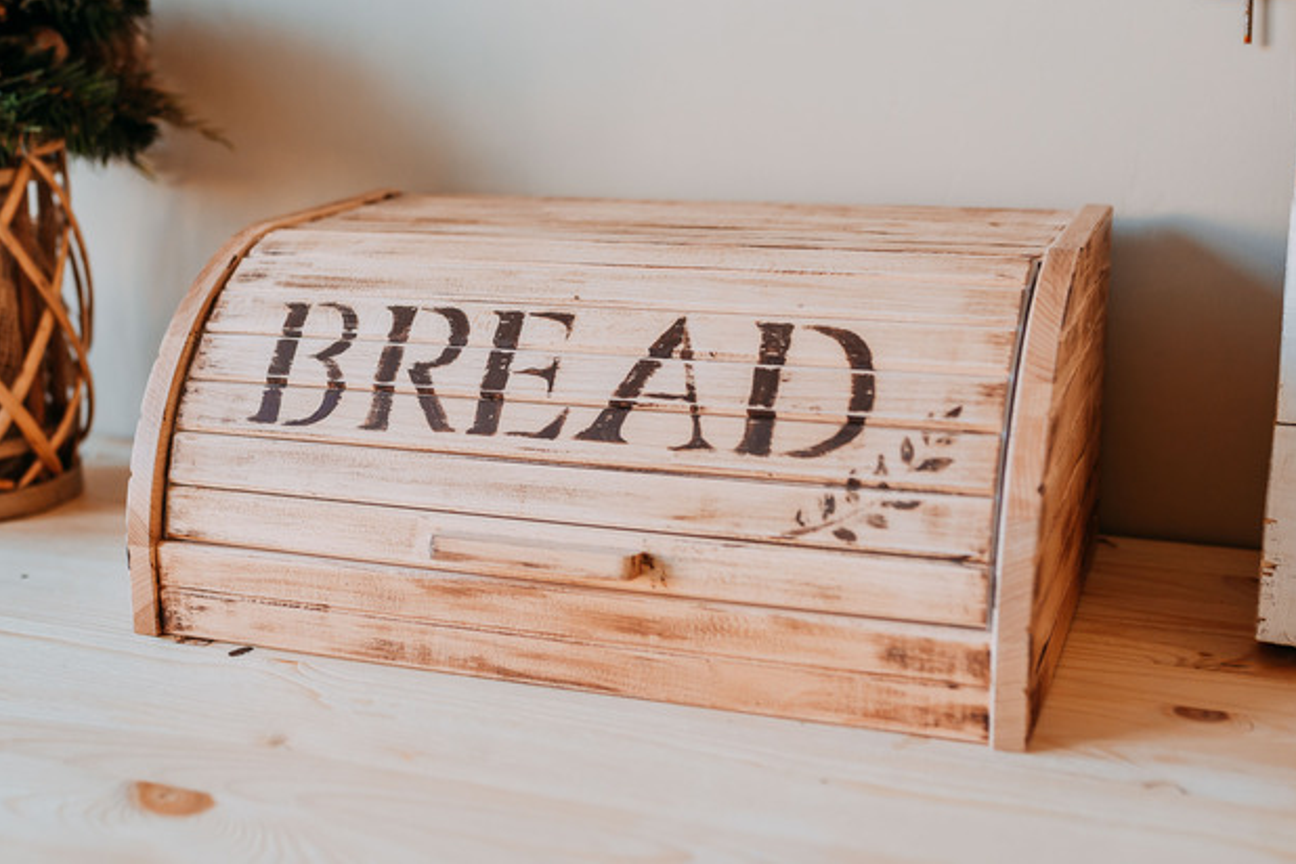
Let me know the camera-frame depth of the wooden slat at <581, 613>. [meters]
0.879 meters.
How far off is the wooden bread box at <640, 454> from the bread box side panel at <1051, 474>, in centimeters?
17.1 centimeters.
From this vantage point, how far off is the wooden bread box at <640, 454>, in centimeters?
87.2 centimeters.
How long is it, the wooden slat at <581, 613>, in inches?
13.8 inches.
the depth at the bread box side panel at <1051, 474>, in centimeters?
83.8 centimeters.
